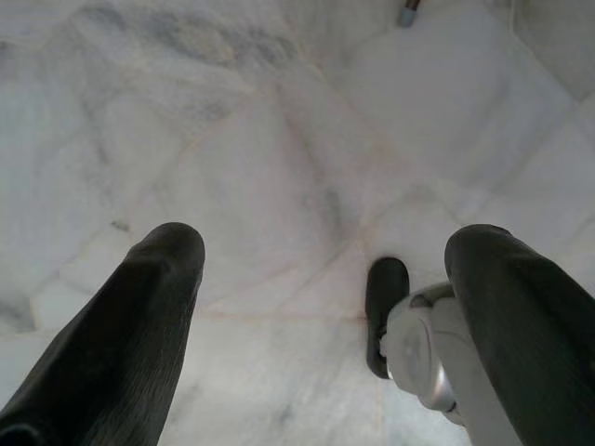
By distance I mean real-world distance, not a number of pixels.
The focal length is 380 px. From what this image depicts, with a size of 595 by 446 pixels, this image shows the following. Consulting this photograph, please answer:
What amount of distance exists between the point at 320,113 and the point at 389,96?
115mm

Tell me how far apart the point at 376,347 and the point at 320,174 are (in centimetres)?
28.2

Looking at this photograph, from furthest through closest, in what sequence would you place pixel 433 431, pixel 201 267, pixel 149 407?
pixel 433 431
pixel 201 267
pixel 149 407

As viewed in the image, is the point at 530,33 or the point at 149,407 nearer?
the point at 149,407

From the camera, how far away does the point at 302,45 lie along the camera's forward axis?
2.033 ft

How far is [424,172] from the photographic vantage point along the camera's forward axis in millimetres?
611

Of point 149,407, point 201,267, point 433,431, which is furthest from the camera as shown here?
point 433,431

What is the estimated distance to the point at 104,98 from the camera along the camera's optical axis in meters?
0.627

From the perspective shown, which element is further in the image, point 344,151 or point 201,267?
point 344,151

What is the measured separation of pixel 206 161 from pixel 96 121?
0.657 ft

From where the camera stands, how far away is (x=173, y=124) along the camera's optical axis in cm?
62.3

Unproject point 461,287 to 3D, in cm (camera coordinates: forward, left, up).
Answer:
(9.5, -4.0, -1.6)

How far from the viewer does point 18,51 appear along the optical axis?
63.2cm

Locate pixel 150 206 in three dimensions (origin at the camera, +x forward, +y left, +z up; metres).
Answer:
(0.622, 0.250, 0.027)

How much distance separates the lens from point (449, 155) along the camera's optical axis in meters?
0.611

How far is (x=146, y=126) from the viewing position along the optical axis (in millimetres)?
624

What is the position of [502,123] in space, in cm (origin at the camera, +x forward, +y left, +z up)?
(61.1, -32.6, 16.3)

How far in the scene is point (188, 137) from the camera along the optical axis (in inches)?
24.48

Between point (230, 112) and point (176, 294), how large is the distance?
58.4 centimetres

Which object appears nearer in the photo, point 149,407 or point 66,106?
point 149,407

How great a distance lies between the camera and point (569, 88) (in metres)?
0.612

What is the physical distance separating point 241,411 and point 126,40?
2.097 ft

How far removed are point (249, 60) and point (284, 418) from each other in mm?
583
